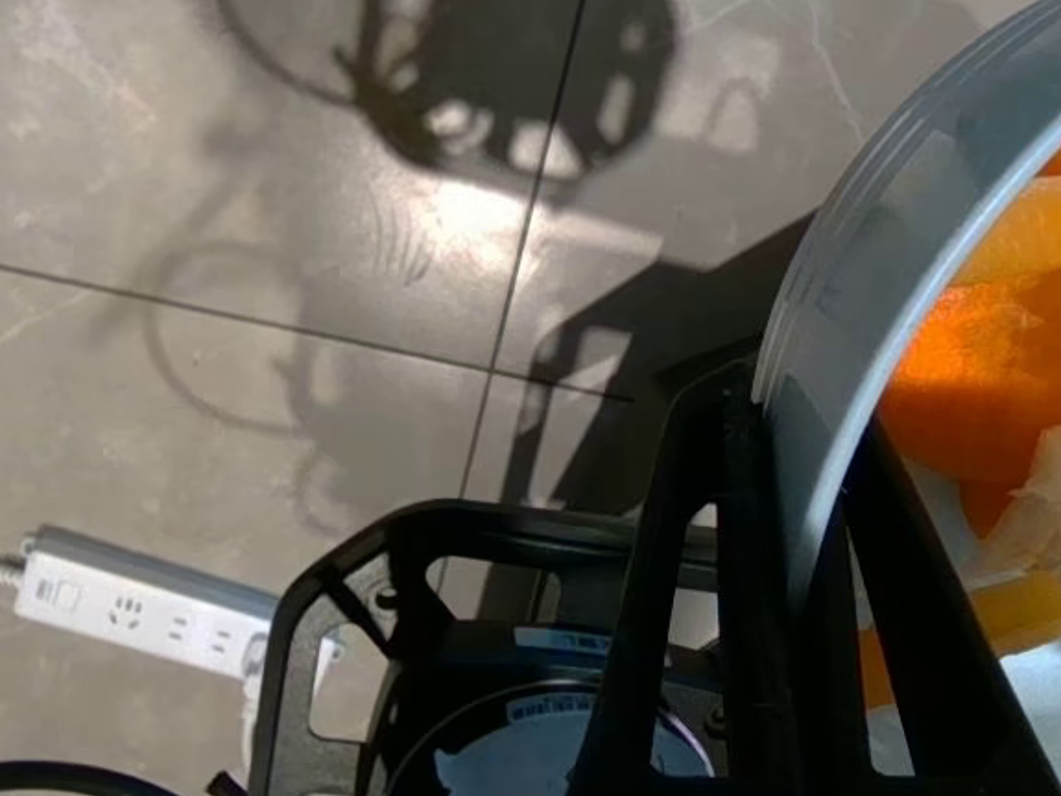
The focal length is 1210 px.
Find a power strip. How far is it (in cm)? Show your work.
Pixel: (102, 593)
Opposite edges: (131, 649), (157, 560)
Size in pixels = √((157 - 131)² + (649 - 560)²) = 93 px
Real size ≈ 6.4 cm
Depth = focal length · real size / size in pixels = 1210 · 6.4 / 93 = 83.3 cm
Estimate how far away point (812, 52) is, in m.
0.754
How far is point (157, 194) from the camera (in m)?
0.733
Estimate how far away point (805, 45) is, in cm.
75.3
